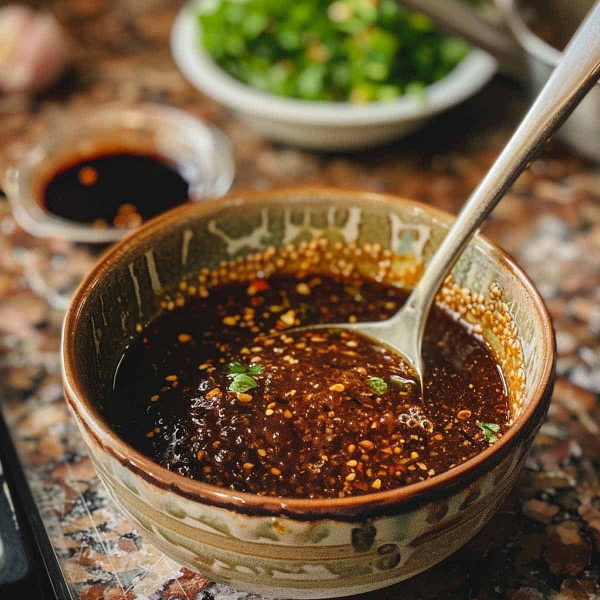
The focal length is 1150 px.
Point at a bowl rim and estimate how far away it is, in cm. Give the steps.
Pixel: (294, 504)
Edge pixels: (60, 349), (543, 414)
Size in pixels = sqrt((543 - 60)^2 + (414 - 349)^2) = 487 px
Physical size ≈ 12.1 cm
Distance = focal length * physical size / size in pixels = 1150 * 12.1 / 487 = 28.6 cm
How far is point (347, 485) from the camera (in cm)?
30.2
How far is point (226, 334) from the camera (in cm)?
36.7
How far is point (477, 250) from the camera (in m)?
0.356
